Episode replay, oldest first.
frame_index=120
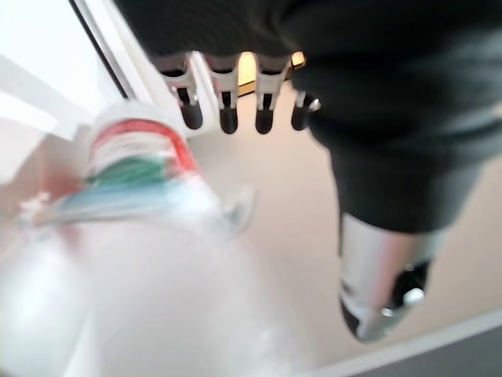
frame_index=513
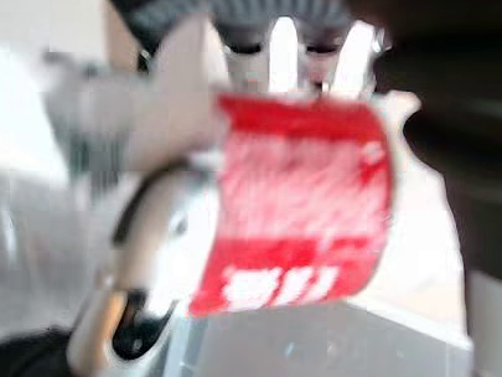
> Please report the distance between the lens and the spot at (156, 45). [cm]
approximately 10.9 centimetres
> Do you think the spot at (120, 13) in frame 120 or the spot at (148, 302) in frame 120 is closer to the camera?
the spot at (120, 13) in frame 120
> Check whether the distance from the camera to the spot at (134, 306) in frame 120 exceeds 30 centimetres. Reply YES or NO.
NO
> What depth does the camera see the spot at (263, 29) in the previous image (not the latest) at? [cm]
approximately 6.3 centimetres
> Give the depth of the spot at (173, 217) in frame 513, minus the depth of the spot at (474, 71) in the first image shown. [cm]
4.1 centimetres
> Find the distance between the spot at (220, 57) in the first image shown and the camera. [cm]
approximately 8.0 centimetres
